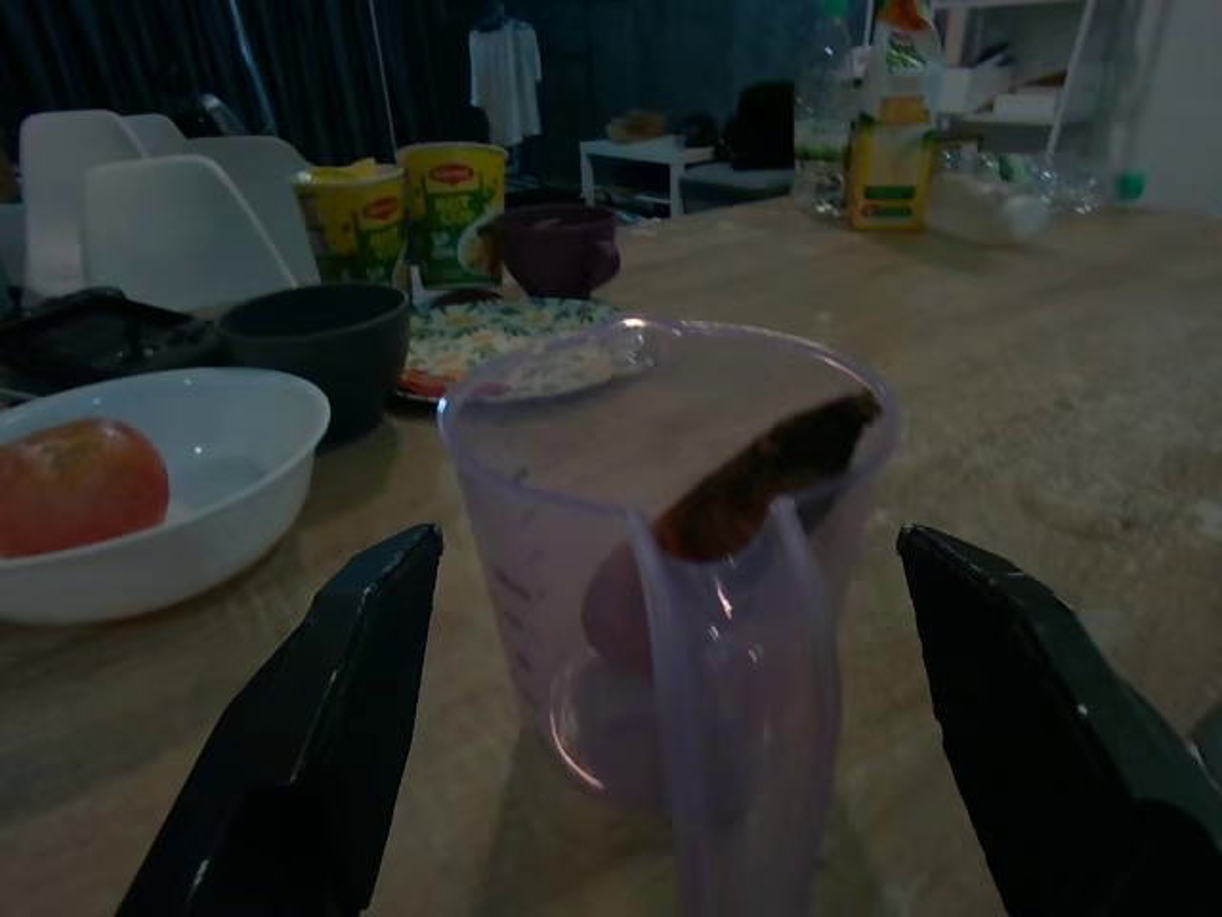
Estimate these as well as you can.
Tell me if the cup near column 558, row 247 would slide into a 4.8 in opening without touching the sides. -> Yep
